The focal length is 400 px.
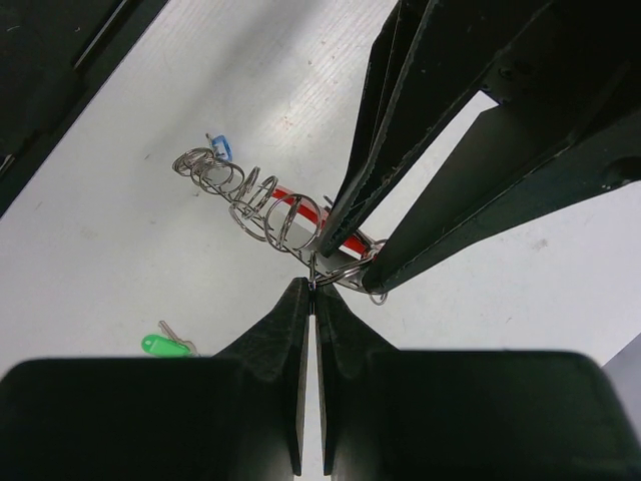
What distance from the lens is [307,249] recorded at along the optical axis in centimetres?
15.7

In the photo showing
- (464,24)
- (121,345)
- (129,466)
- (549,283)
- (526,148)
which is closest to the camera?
(129,466)

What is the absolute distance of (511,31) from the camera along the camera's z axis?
75 mm

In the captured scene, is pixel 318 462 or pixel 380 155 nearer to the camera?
pixel 380 155

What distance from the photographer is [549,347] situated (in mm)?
527

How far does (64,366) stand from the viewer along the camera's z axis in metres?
0.033

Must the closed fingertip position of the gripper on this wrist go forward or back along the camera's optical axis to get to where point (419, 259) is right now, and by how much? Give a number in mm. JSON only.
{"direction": "back", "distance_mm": 28}

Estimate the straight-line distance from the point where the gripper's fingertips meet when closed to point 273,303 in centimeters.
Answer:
26.6

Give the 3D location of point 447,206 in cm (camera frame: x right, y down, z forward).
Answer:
(3.8, -1.0, 11.8)

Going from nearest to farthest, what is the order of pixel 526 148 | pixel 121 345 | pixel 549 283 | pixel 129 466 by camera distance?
pixel 129 466 → pixel 526 148 → pixel 121 345 → pixel 549 283

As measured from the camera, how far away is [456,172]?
125 mm

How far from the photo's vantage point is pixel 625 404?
52.8 centimetres

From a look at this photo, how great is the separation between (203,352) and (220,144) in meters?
0.215

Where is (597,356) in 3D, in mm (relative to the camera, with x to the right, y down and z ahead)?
(397, 167, 555)

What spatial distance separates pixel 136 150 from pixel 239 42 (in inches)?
4.80

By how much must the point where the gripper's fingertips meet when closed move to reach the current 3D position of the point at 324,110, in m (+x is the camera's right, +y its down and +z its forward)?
(0.008, -0.132, 0.198)

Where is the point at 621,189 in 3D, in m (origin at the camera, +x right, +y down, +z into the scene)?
(0.354, -0.057, 0.455)

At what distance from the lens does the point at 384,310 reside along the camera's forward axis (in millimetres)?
442

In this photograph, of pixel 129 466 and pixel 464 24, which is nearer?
pixel 129 466

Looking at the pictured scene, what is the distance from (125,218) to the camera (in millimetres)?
343

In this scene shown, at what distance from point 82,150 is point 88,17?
0.098 m

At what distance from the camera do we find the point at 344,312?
0.107 m

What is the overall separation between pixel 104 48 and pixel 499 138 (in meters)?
0.306

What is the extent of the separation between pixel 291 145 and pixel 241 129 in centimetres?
4.6

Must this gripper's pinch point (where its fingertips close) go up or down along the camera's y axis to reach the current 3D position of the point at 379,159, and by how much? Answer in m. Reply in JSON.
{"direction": "up", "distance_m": 0.040}

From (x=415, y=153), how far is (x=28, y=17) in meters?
0.321
